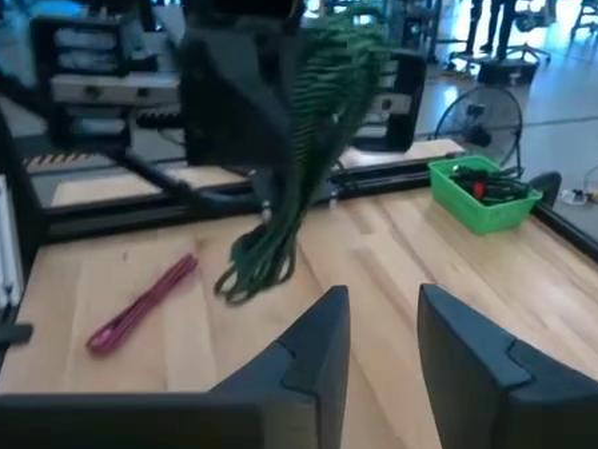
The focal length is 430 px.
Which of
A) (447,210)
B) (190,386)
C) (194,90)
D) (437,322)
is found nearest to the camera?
(437,322)

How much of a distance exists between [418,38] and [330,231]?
4874 mm

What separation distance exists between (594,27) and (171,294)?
20.360ft

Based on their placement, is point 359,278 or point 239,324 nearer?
point 239,324

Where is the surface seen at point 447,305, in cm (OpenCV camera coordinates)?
(3.1, 1.7, 8.9)

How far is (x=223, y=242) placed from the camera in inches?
24.54

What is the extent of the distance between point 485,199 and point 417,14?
4762 mm

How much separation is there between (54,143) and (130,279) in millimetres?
380

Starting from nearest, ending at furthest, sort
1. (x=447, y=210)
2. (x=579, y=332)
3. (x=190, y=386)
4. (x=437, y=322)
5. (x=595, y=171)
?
(x=437, y=322) → (x=190, y=386) → (x=579, y=332) → (x=447, y=210) → (x=595, y=171)

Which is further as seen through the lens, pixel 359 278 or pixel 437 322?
pixel 359 278

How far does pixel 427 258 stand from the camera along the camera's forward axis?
0.59m

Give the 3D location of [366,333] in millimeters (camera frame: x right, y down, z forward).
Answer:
(76, 121, 475)

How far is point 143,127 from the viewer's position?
0.712 ft

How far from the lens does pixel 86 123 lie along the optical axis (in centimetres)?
21.3

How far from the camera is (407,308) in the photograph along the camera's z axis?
50.7 centimetres

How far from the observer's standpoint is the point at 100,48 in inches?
7.85

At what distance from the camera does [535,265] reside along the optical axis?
1.863ft

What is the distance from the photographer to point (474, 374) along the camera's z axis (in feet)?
0.23

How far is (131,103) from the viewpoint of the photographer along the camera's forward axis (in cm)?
20.6

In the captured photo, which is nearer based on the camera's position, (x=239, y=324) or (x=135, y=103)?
(x=135, y=103)

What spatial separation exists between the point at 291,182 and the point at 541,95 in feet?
15.12

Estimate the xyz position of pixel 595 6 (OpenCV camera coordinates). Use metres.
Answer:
(3.559, -2.625, 4.832)

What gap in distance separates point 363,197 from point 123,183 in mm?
396
